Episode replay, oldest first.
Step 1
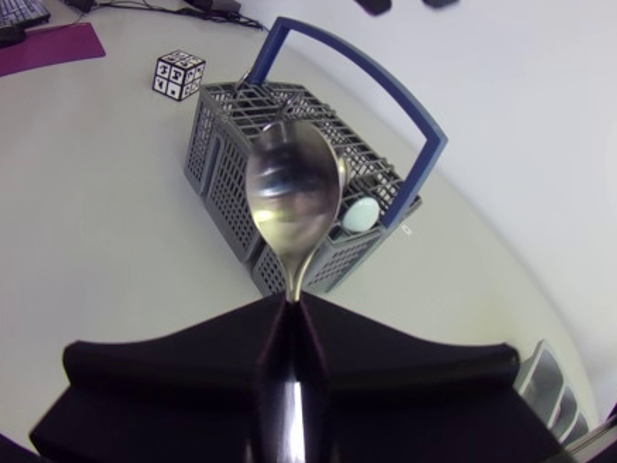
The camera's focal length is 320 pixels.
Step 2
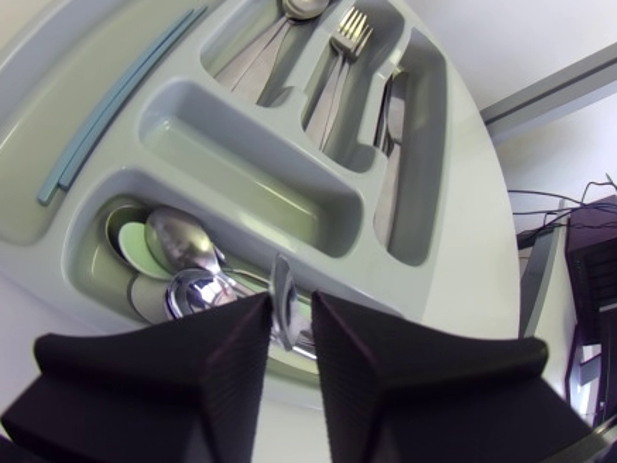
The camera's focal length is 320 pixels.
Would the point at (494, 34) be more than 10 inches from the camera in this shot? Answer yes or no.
Yes.

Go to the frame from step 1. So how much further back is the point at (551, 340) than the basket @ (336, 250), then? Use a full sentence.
Relative to the camera, the point at (551, 340) is deeper than the basket @ (336, 250) by 10.1 inches.

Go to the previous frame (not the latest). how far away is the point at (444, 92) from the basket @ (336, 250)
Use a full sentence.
The straight-line distance between the basket @ (336, 250) and the point at (444, 92) is 22.9 inches.

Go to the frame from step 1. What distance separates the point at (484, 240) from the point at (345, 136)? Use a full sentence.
In the real scene, the point at (484, 240) and the point at (345, 136) are separated by 16.6 inches, point to point.

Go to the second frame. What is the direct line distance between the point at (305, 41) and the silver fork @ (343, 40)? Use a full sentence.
The point at (305, 41) and the silver fork @ (343, 40) are 2.4 inches apart.

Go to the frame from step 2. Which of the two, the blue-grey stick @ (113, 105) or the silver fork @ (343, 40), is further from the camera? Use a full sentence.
Between the blue-grey stick @ (113, 105) and the silver fork @ (343, 40), the more distant from the lens is the silver fork.

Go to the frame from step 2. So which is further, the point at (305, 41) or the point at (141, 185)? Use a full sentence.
Of the point at (305, 41) and the point at (141, 185), the one sitting further away is the point at (305, 41).

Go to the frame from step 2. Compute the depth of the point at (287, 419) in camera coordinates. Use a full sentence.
From where the picture was taken, the point at (287, 419) is about 6.7 inches away.

